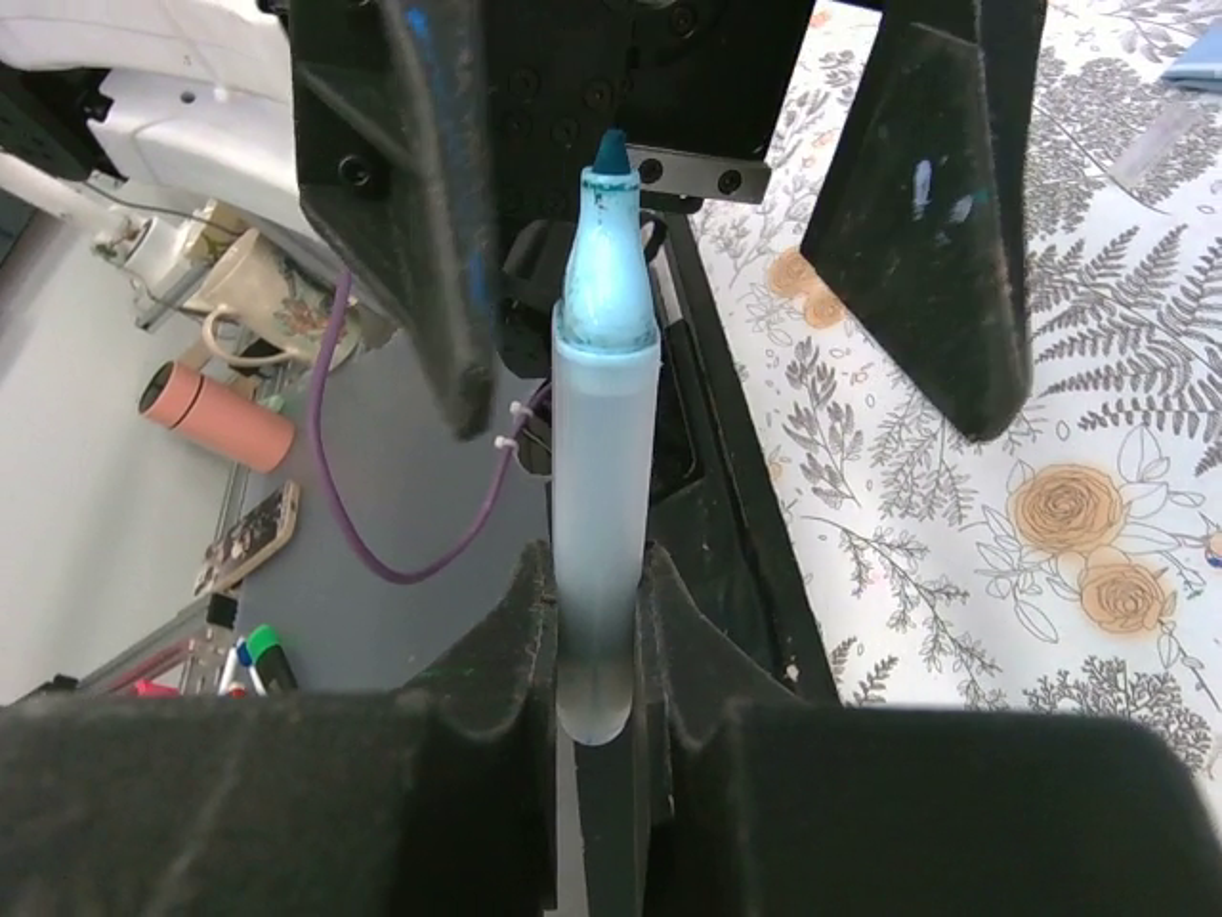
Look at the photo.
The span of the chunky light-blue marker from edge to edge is 0.6in.
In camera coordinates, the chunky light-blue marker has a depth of 3.7in.
